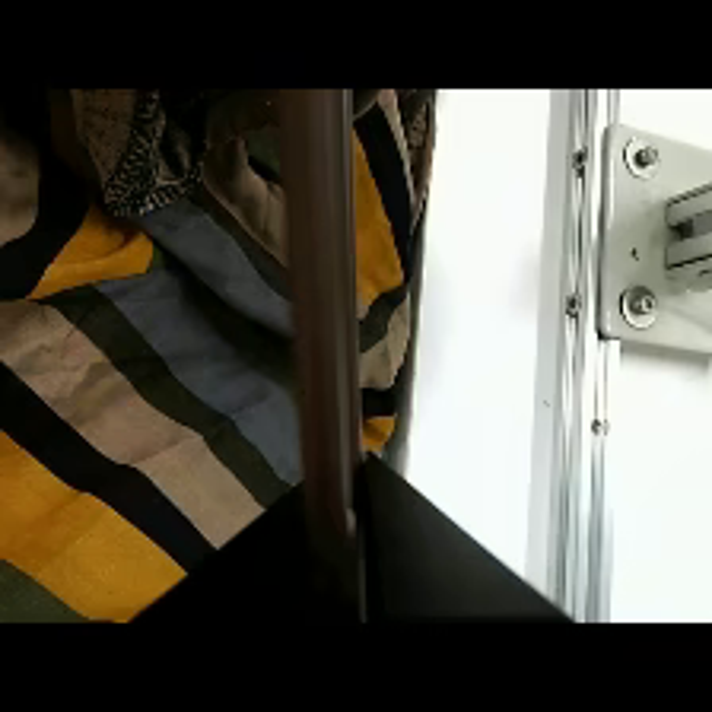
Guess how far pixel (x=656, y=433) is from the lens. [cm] About 34.4 centimeters.
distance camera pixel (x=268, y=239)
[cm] About 26.7 centimeters.
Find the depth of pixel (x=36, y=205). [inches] About 8.6 inches.
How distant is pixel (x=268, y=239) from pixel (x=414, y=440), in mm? About 103 millimeters.
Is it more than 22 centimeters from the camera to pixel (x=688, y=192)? Yep.
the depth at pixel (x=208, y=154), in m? About 0.253 meters.
